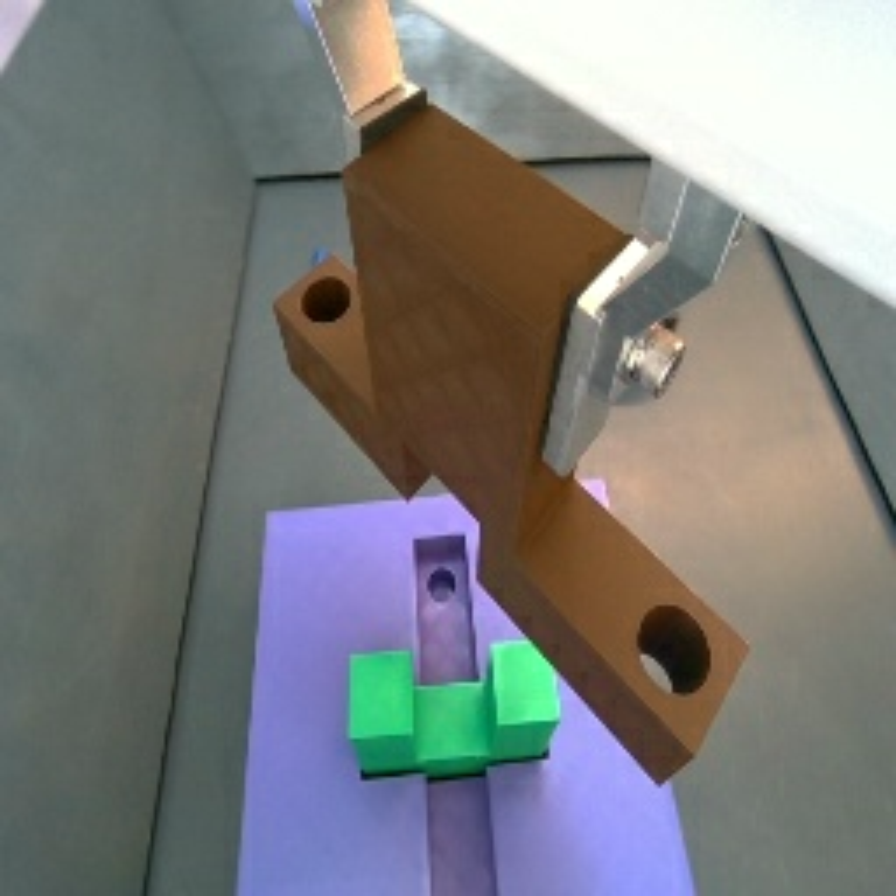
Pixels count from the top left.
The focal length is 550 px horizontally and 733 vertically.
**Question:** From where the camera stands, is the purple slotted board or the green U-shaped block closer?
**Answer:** green U-shaped block

